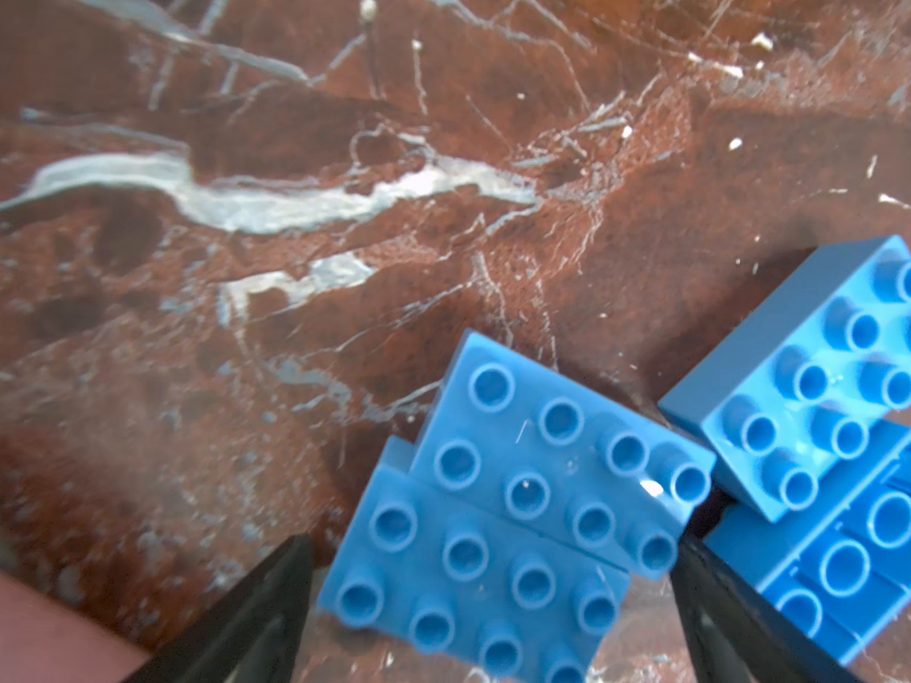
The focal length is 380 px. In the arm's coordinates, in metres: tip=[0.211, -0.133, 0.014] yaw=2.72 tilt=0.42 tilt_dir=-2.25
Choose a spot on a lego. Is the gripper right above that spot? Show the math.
Lego: at (444, 577)
Where the gripper would land: (487, 561)
Offset right in the picture ≈ -0.010 m
Offset up in the picture ≈ 0.005 m, ignoring height (the point only appears below the landing spot because of the viewpoint)
Picture right, in the arm's axes = (cos(yaw), sin(yaw)) = (cos(2.72), sin(2.72)) = (-0.912, 0.409)
Picture up, in the arm's axes = (-sin(yaw), cos(yaw)) = (-0.409, -0.912)
Move = offset right × picture right + offset up × picture up = -0.010 × (-0.912, 0.409) + 0.005 × (-0.409, -0.912) = (0.007, -0.009) m
Goal = tip + move = (0.211, -0.133) + (0.007, -0.009) = (0.218, -0.142) m
Distance to move = √(0.007² + (-0.009)²) = 0.011 m
Lined up (within 0.02 m)? 0.011 < 0.02, so yes
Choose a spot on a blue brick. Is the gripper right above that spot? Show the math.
Blue brick: at (828, 359)
Where the gripper would land: (487, 561)
Offset right in the picture ≈ 0.079 m
Offset up in the picture ≈ 0.048 m
Picture right, in the arm's axes = (cos(yaw), sin(yaw)) = (cos(2.72), sin(2.72)) = (-0.912, 0.409)
Picture up, in the arm's axes = (-sin(yaw), cos(yaw)) = (-0.409, -0.912)
Move = offset right × picture right + offset up × picture up = 0.079 × (-0.912, 0.409) + 0.048 × (-0.409, -0.912) = (-0.092, -0.011) m
Goal = tip + move = (0.211, -0.133) + (-0.092, -0.011) = (0.119, -0.144) m
Distance to move = √((-0.092)² + (-0.011)²) = 0.093 m
Lined up (within 0.02 m)? 0.093 ≥ 0.02, so no
